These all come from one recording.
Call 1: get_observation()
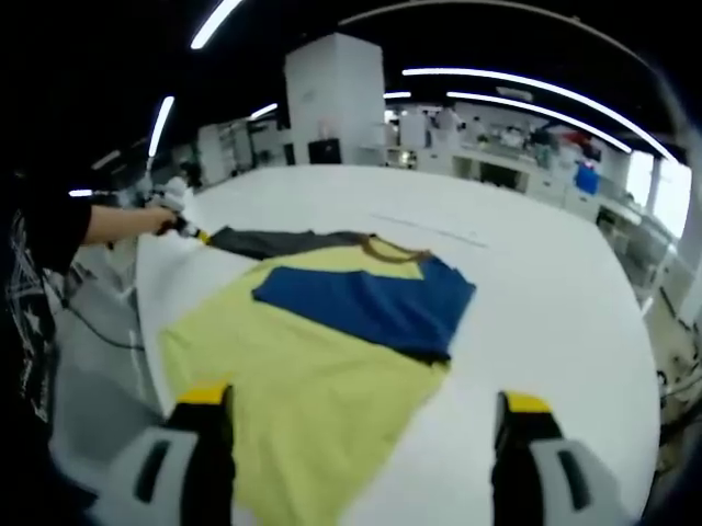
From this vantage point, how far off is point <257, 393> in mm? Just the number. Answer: 206
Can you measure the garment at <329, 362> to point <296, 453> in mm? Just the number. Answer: 106
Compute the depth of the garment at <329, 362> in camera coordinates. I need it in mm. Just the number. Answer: 239
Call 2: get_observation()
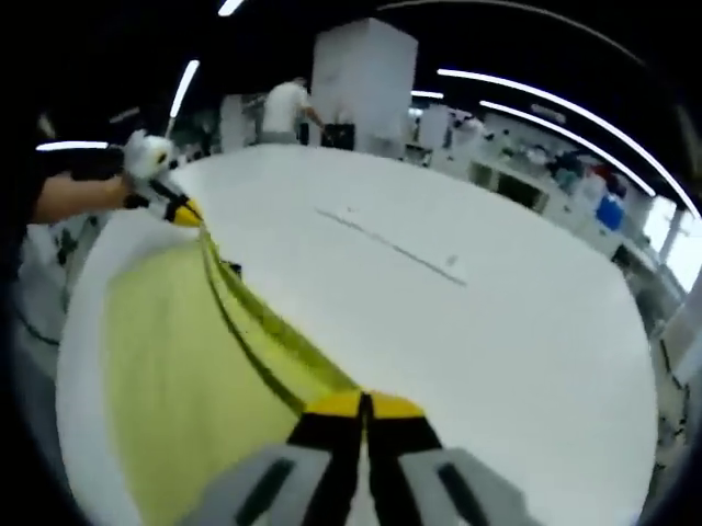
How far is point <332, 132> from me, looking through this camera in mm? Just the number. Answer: 2216
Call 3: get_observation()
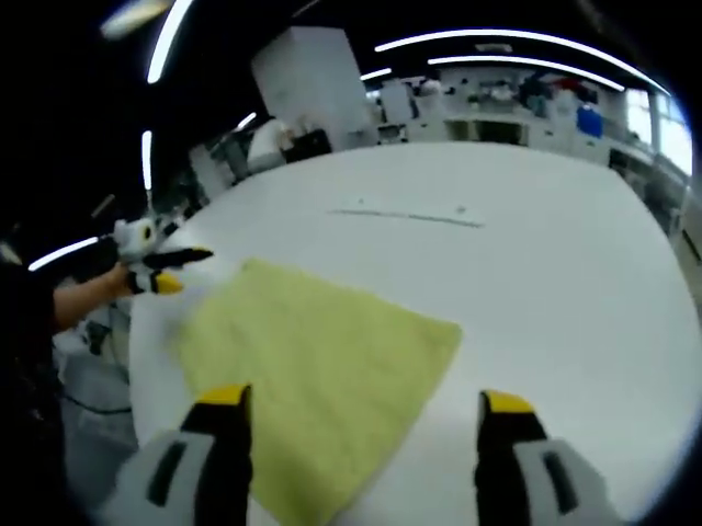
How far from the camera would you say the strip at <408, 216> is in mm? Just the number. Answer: 357
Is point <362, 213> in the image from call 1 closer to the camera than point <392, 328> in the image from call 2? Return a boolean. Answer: False
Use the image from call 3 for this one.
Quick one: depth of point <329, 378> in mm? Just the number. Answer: 181
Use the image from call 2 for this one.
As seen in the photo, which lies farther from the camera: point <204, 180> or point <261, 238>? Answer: point <204, 180>
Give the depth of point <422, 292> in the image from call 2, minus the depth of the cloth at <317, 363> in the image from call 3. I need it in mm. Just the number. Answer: 54
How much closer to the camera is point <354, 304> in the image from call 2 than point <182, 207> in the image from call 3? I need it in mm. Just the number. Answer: 3596
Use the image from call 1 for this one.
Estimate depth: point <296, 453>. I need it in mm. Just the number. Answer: 158
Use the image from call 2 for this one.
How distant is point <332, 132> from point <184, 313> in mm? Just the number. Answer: 2706
